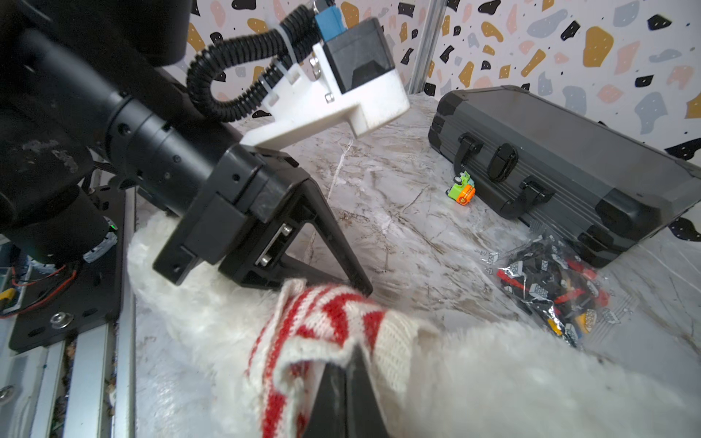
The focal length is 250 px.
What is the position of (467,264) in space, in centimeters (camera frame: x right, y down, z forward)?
(15.5, 5.7, 31.1)

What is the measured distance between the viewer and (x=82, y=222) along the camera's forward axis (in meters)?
0.242

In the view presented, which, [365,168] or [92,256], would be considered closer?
[92,256]

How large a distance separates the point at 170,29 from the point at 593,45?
2.139 ft

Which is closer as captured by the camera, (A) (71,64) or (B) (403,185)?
(A) (71,64)

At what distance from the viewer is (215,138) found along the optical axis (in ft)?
0.420

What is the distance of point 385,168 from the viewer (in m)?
0.442

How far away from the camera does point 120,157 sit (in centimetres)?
12.0

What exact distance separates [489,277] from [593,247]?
0.128m

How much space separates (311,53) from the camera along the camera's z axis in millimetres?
128

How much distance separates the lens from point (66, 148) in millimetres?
202

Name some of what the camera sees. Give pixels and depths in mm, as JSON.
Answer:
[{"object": "sweater", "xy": [333, 322], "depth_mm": 95}]

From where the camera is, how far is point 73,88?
11.1 centimetres

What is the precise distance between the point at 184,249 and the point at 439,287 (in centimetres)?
26.1

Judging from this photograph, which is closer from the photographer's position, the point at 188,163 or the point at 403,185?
the point at 188,163

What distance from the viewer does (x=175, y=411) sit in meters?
0.189

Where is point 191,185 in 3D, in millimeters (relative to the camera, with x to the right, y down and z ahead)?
(-75, -14, 121)

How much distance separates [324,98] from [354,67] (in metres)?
0.022
